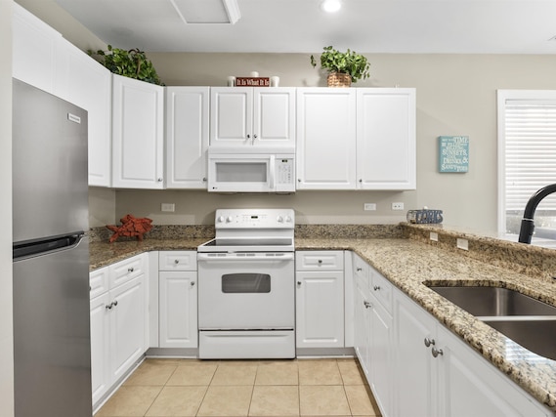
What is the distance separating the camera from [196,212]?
326 cm

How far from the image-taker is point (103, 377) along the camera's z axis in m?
1.99

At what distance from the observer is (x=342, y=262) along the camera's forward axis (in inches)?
102

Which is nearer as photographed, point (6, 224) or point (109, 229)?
point (6, 224)

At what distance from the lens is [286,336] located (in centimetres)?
257

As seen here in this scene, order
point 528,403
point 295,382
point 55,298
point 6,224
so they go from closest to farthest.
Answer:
point 528,403
point 6,224
point 55,298
point 295,382

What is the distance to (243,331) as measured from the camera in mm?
2570

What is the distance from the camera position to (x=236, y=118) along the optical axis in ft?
9.46

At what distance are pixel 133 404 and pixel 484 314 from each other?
2039mm

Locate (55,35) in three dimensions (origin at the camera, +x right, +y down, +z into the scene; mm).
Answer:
(-1307, -1017, 1995)

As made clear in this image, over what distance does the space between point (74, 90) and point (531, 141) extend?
4.02 m

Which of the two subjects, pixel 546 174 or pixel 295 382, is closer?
pixel 295 382

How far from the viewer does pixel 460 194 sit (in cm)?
320

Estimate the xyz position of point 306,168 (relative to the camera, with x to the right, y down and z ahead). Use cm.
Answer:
(25, -35, 287)

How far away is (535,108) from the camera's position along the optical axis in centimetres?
322

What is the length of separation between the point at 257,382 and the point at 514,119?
3.41m

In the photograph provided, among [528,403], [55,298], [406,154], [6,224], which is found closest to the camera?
[528,403]

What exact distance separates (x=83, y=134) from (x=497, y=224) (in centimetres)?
350

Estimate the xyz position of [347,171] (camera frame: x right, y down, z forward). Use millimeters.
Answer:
(612, -326, 2874)

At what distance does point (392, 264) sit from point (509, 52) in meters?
2.82

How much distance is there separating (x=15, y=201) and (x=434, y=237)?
2.46 metres

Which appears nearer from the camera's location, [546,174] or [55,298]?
[55,298]

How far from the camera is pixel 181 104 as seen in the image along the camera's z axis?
9.53 ft
